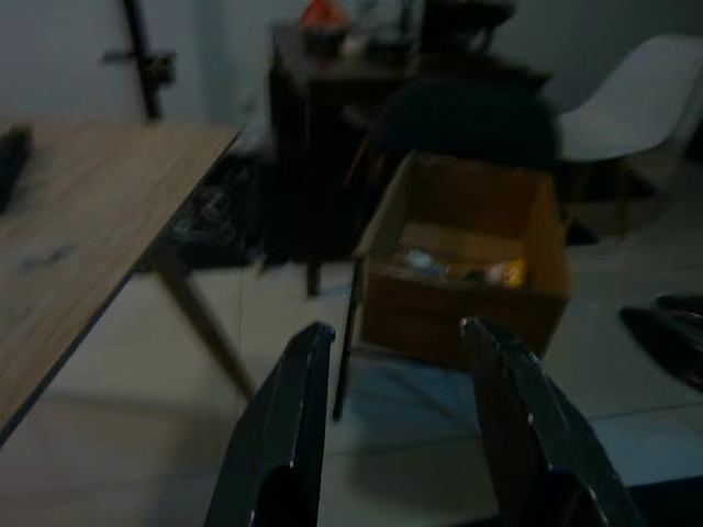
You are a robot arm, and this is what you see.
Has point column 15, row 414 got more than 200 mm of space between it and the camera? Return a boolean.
true
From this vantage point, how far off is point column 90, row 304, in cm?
36.4 cm
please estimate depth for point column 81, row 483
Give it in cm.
90.6 cm
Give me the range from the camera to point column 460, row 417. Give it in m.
1.075 m
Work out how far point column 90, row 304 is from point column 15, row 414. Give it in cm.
9.8 cm
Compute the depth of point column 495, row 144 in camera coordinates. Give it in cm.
97.4 cm
